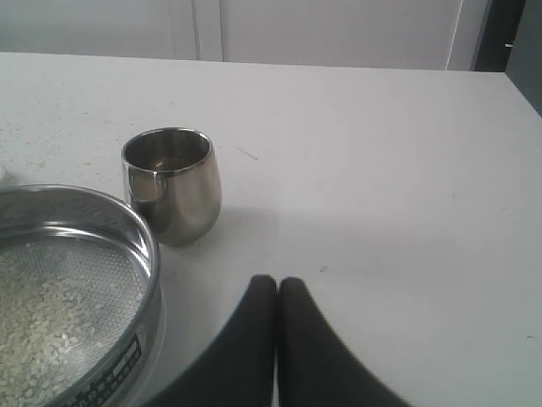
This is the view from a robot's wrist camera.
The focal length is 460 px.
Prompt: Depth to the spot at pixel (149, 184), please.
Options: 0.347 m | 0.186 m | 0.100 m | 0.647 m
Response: 0.347 m

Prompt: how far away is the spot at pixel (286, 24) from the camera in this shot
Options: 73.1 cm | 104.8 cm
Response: 104.8 cm

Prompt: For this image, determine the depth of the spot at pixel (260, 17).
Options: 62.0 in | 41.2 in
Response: 41.2 in

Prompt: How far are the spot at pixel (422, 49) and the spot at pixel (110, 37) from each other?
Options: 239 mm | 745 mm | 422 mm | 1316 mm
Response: 745 mm

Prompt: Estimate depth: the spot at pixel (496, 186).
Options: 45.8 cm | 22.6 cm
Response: 45.8 cm

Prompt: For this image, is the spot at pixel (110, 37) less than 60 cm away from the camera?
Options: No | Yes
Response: No

